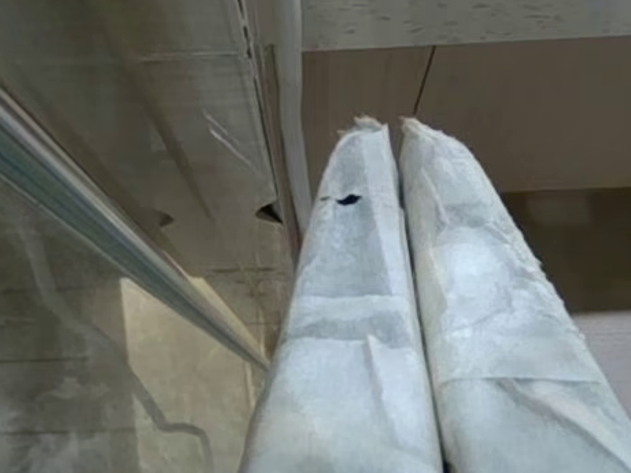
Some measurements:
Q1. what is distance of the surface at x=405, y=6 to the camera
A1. Estimated at 22.8cm.

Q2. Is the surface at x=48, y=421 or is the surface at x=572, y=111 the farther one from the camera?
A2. The more distant is the surface at x=48, y=421.

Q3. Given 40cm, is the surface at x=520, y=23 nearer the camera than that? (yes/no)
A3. yes

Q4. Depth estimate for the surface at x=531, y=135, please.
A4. Depth: 41.3cm.

